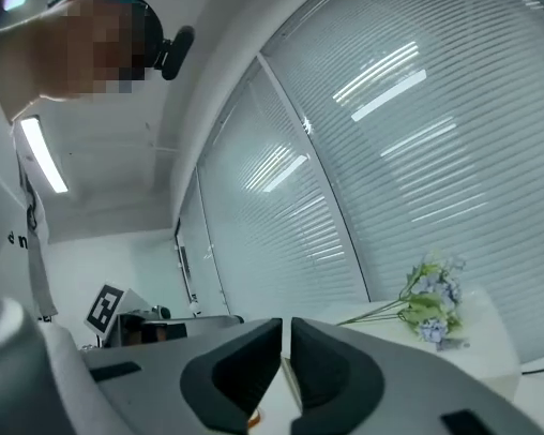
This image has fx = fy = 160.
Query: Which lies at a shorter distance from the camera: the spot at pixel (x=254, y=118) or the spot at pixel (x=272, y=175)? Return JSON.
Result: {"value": "spot at pixel (x=272, y=175)"}
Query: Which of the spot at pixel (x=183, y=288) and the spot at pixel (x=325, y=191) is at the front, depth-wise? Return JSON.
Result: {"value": "spot at pixel (x=325, y=191)"}
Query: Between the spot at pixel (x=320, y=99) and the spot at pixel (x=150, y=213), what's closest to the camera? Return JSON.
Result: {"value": "spot at pixel (x=320, y=99)"}
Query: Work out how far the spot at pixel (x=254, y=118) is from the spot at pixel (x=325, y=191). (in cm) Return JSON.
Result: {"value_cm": 61.5}
